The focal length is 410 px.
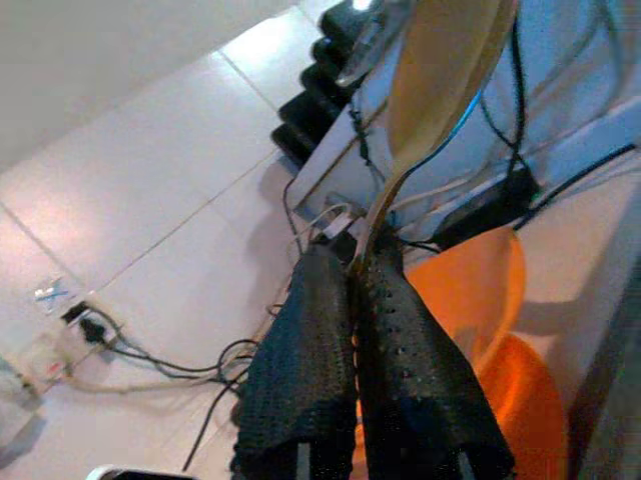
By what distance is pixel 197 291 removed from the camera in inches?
30.50

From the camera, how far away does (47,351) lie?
26.12 inches

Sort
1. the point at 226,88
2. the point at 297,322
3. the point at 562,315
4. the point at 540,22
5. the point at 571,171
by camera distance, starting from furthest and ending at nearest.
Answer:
the point at 226,88 > the point at 571,171 > the point at 540,22 > the point at 562,315 > the point at 297,322

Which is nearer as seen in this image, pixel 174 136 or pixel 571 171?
pixel 571 171

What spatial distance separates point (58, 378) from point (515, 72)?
2.550 ft

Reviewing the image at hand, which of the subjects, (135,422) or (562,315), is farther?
(135,422)

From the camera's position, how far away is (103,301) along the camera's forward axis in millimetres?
712

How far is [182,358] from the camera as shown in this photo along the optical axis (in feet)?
2.38

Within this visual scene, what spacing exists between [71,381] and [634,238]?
0.78 meters

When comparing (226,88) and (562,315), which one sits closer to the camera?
(562,315)

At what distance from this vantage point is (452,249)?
1.018 feet

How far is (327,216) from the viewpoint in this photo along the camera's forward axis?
78.8cm

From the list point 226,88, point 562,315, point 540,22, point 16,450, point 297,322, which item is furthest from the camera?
point 226,88

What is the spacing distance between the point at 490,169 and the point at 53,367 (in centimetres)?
73.4

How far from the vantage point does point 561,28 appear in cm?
33.6

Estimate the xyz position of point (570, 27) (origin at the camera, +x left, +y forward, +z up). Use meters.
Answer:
(-0.209, 0.333, 0.172)

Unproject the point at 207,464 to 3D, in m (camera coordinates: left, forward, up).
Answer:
(0.168, 0.596, -0.347)

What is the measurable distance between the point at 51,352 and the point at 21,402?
0.08 meters

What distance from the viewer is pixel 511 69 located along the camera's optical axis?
0.38 m

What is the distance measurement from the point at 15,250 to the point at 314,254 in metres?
0.80

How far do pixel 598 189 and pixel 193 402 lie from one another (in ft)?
2.25

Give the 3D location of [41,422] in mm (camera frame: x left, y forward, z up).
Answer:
(444, 635, -303)

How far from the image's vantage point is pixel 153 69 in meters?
0.88
